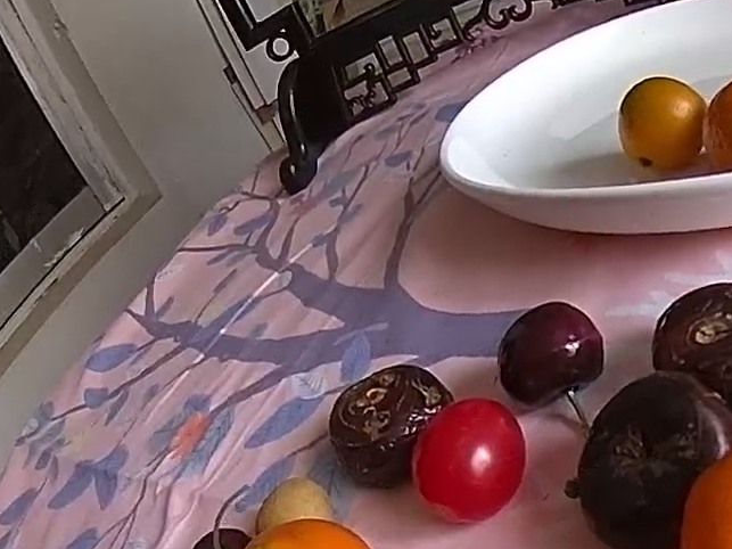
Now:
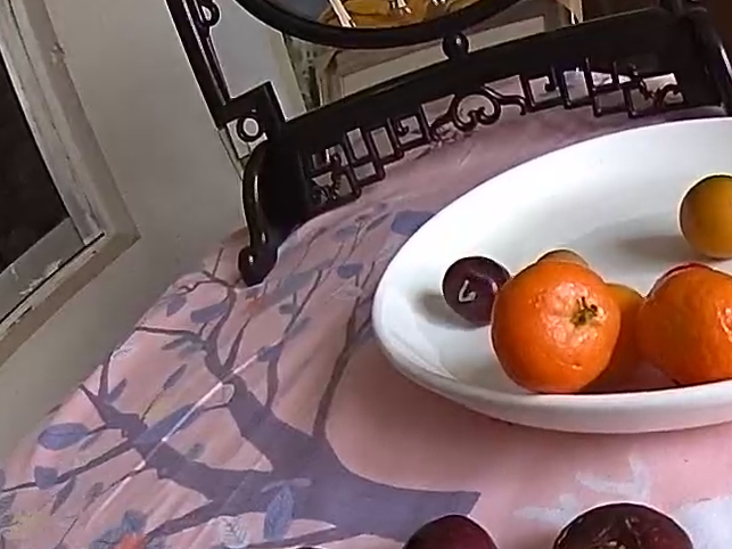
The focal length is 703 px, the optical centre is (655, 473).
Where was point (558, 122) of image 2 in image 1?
[589, 15]
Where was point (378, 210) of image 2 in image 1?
[417, 109]
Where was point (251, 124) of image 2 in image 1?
[280, 44]
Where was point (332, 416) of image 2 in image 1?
[403, 267]
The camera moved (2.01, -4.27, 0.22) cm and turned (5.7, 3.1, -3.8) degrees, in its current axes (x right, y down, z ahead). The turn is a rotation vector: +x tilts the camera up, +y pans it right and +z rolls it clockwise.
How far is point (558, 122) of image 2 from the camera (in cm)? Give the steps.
In image 1: (589, 15)
Lens distortion: too large to triangulate
Estimated depth ≈ 52.5 cm
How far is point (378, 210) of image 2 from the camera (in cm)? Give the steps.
In image 1: (417, 109)
Lens distortion: too large to triangulate
Estimated depth ≈ 46.4 cm
